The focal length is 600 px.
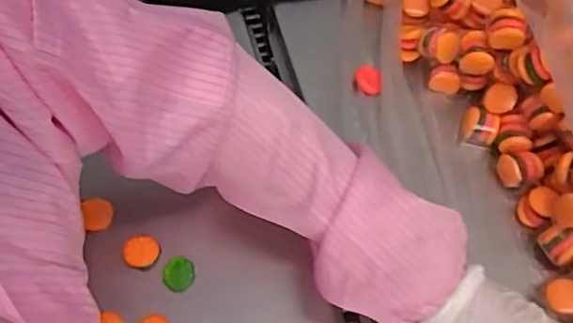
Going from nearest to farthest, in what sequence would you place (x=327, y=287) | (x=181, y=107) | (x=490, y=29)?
(x=181, y=107) → (x=327, y=287) → (x=490, y=29)

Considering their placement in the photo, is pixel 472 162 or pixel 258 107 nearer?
pixel 258 107

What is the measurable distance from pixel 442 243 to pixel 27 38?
0.273 meters

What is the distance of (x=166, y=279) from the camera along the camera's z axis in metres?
0.492

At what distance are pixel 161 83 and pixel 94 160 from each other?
0.196m

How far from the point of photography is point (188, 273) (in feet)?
1.623

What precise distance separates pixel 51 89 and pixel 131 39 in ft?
0.180

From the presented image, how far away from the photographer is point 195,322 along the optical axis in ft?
1.599

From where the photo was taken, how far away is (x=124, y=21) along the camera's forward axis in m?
0.334

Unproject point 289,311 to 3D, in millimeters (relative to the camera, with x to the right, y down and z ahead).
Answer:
(3, 123, 495)

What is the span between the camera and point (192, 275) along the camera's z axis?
0.496 m

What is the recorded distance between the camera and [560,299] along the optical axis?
0.478 metres

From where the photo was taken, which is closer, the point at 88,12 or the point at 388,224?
the point at 88,12

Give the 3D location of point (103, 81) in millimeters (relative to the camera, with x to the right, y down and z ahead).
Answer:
(-97, -43, 321)

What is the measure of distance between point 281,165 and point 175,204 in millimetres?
165

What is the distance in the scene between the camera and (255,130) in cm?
39.2

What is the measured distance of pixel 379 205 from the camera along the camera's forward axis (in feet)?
1.311

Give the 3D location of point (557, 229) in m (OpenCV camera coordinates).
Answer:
(0.221, 0.056, 0.491)

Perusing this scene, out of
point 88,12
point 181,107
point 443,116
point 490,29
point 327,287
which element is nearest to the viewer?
point 88,12

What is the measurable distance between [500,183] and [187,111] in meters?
0.316

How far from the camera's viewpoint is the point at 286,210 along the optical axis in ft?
1.347

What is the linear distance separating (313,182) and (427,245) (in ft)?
0.279

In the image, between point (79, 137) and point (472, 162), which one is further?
point (472, 162)
